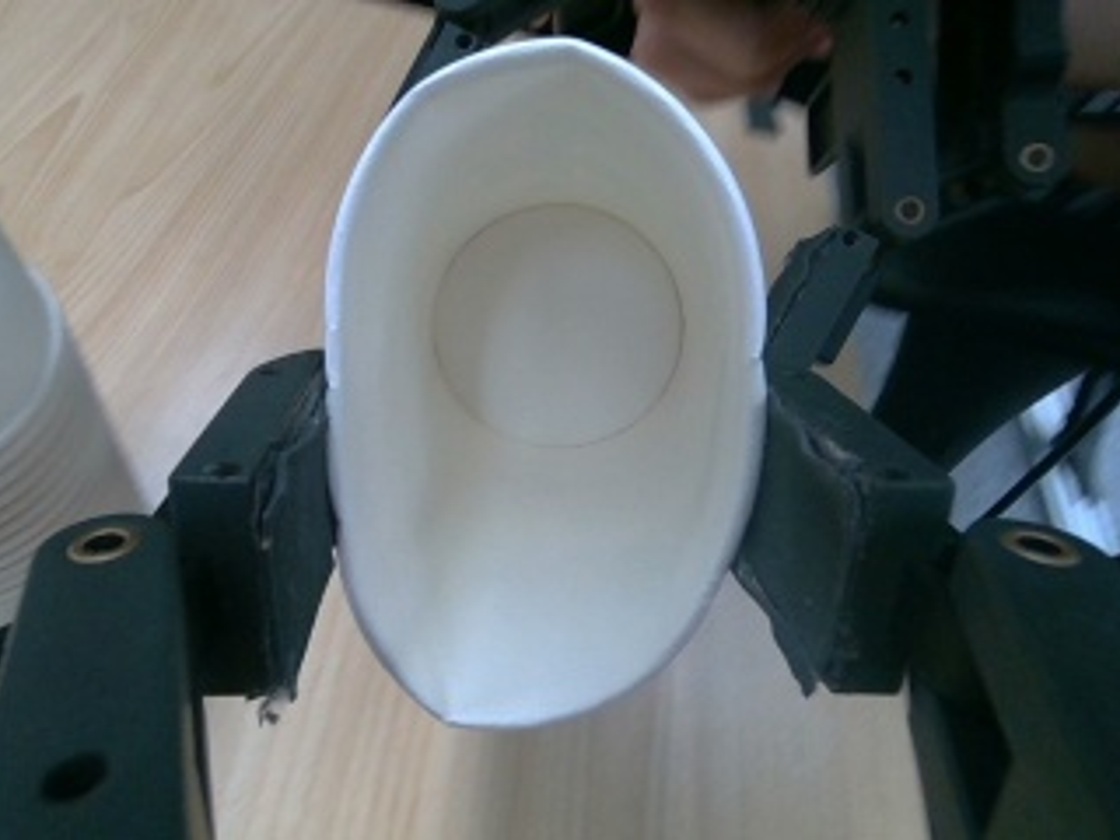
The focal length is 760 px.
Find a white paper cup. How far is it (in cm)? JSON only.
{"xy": [544, 292], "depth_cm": 14.6}
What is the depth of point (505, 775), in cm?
22.2
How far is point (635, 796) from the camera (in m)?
0.224
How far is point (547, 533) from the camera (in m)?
0.131
